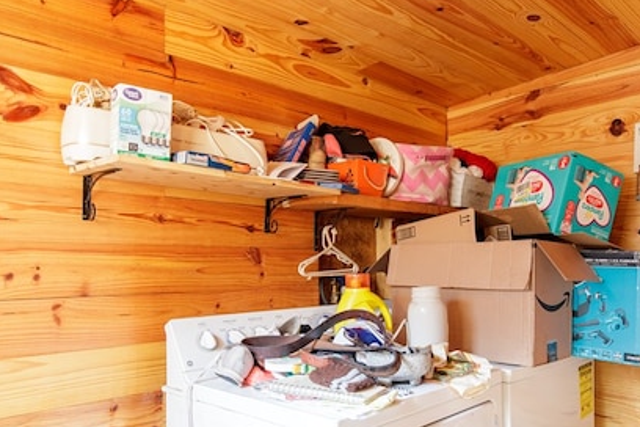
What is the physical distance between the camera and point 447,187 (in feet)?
6.54

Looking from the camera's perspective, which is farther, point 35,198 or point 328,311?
point 328,311

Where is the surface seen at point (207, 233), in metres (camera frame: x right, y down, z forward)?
(-0.35, 0.06, 1.60)

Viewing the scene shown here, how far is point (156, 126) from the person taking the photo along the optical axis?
1.28 metres

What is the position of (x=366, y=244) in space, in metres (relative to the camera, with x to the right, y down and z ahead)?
(0.19, 0.13, 2.06)

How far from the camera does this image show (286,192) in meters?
1.61

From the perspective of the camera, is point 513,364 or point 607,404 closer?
point 513,364

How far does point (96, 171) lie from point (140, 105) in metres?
0.21

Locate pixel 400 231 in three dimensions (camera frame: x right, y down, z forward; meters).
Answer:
(0.28, 0.07, 1.77)

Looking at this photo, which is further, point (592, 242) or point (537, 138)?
point (537, 138)

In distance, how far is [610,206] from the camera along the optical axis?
1.69m

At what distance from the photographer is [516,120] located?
7.28 ft

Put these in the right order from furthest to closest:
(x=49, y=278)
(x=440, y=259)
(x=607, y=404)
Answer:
1. (x=607, y=404)
2. (x=440, y=259)
3. (x=49, y=278)

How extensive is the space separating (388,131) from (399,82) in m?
0.20

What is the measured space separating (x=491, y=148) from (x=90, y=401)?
1.84 m

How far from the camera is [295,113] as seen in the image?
187 cm

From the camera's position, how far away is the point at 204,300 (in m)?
1.56

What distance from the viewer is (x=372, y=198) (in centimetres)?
172

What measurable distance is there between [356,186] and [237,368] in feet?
2.49

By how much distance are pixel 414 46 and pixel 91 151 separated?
1155 millimetres

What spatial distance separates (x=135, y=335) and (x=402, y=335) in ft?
2.55

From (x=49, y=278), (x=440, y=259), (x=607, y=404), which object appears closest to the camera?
(x=49, y=278)

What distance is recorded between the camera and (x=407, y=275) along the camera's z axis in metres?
1.60
